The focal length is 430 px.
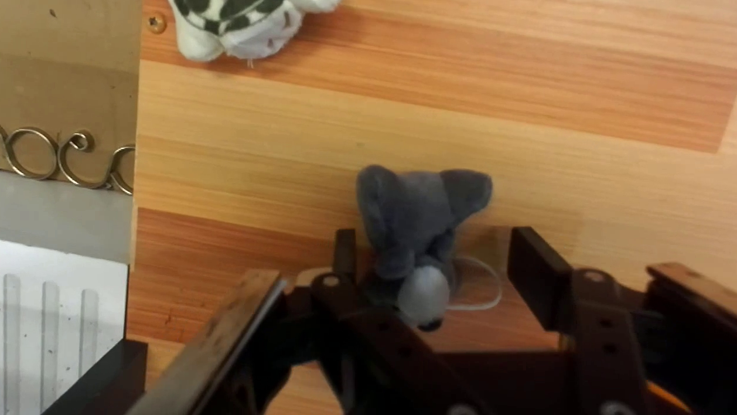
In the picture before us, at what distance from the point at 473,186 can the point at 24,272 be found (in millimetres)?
221

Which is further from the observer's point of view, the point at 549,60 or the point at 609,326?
the point at 549,60

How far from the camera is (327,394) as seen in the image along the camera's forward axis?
0.201 m

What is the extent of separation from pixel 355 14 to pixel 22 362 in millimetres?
238

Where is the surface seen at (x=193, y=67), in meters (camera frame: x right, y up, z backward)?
(-0.071, 0.057, -0.175)

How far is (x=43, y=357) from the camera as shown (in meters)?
0.219

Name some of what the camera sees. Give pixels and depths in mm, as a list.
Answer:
- speckled turtle plush [244, 24]: 144 mm
- toy [415, 213]: 156 mm

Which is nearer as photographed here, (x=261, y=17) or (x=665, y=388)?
(x=665, y=388)

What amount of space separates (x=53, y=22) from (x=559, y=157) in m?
0.307

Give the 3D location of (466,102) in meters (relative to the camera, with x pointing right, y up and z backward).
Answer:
(0.038, 0.041, -0.168)

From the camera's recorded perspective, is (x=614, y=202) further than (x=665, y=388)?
Yes

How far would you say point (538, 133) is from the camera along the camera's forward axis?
16.8 cm

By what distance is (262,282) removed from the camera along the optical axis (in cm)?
11.8

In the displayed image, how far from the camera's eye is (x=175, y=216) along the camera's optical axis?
0.618ft

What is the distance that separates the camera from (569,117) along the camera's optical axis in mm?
166

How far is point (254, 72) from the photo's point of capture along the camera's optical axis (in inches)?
6.80

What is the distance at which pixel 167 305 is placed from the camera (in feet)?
0.646

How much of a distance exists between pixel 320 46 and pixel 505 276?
0.120m
